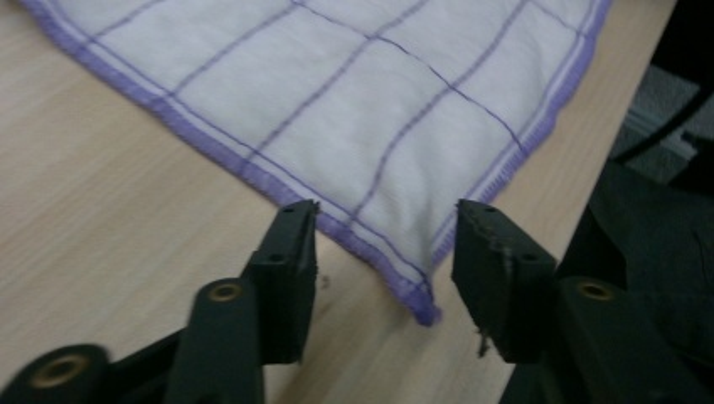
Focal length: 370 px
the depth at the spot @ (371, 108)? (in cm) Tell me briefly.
Measured from the camera, the spot @ (371, 108) is 16.0 centimeters away.

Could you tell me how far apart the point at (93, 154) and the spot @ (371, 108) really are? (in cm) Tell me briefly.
The point at (93, 154) and the spot @ (371, 108) are 10.8 centimeters apart.

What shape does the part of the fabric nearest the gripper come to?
A pointed corner

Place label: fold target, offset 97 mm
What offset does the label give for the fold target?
97 mm

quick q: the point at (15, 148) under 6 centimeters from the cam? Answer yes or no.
No.

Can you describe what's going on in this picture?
A white cloth with purple lines and a purple stitched border lies on a light wood-grain surface. Two black gripper fingers are positioned on either side of one of its corners. Dark material and a cable can be seen past the edge of the surface on the right.

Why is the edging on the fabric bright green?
It isn't green; the edging is purple.

